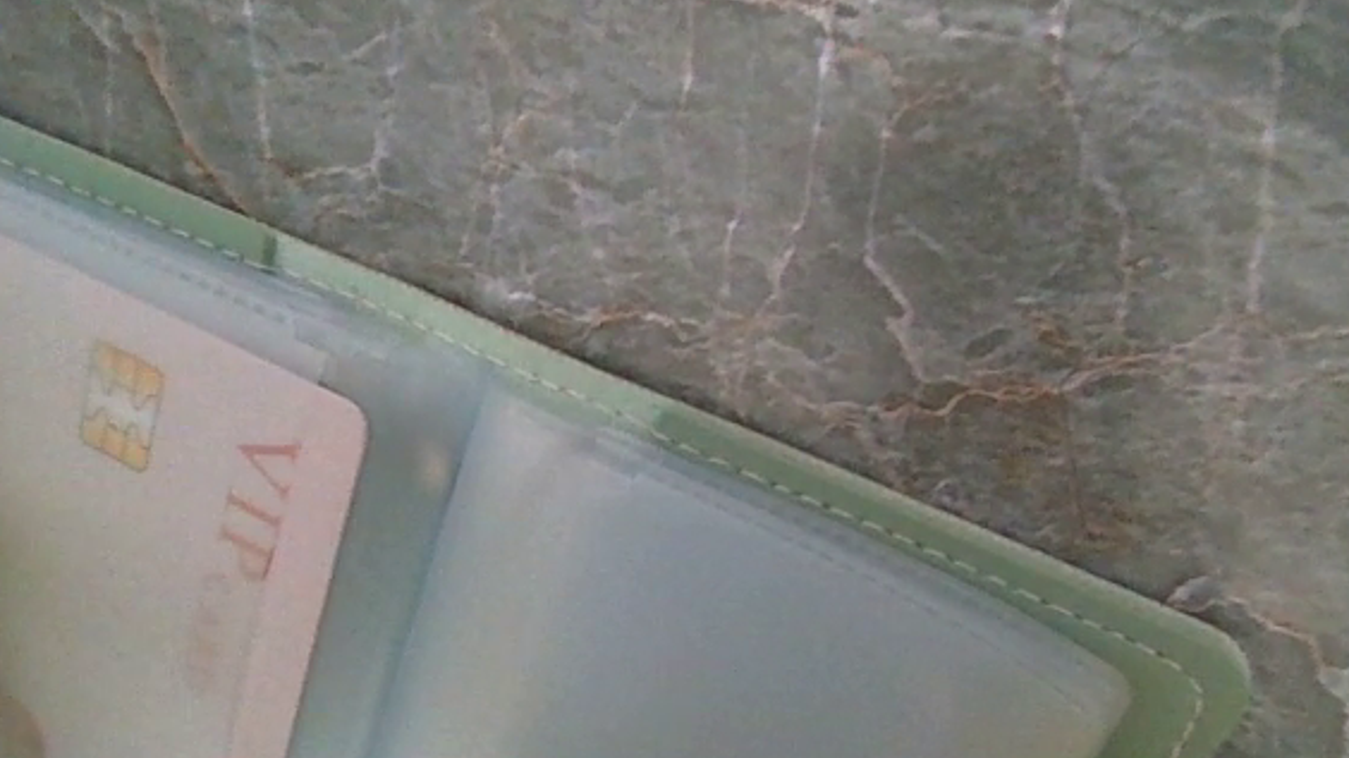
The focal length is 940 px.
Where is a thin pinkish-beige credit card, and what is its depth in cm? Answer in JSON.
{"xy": [132, 646], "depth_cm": 10.4}
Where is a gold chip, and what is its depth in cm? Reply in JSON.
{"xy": [120, 407], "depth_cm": 9.6}
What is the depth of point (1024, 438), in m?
0.084
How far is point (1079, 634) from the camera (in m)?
0.086
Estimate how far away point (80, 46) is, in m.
0.095
